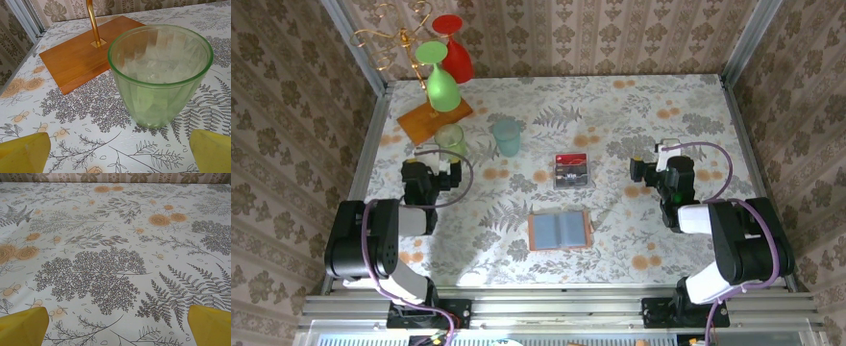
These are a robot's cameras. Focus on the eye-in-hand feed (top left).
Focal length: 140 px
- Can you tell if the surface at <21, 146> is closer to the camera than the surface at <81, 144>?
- yes
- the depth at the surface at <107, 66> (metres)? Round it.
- about 0.24 m
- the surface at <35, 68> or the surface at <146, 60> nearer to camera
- the surface at <146, 60>
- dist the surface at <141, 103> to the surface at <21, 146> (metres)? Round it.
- about 0.08 m
